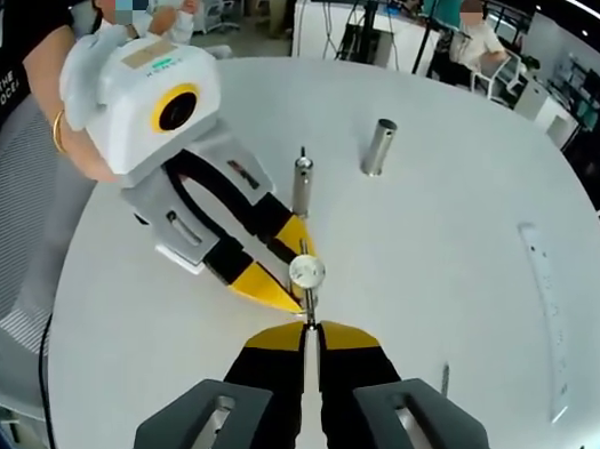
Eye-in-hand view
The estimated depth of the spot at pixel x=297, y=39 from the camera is 146cm.
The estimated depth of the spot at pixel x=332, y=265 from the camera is 20cm.
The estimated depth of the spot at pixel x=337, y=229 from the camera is 22cm.
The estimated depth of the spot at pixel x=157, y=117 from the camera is 8cm.
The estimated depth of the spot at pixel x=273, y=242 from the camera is 15cm.
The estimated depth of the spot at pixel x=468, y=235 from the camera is 22cm.
